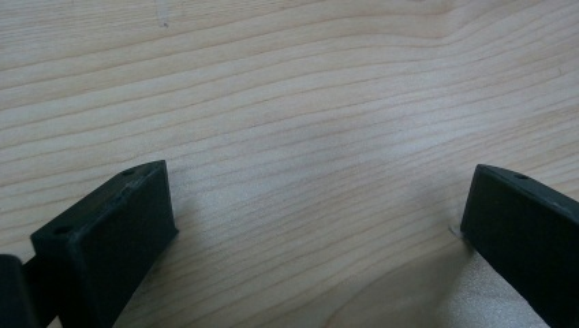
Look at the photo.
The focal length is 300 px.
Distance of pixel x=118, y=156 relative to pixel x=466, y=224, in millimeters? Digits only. 122
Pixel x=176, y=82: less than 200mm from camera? Yes.
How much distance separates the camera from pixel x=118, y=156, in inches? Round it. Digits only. 4
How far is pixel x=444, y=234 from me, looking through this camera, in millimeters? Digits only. 97
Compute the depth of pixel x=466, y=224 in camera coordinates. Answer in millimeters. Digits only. 94
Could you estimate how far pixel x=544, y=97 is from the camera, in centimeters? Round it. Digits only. 12
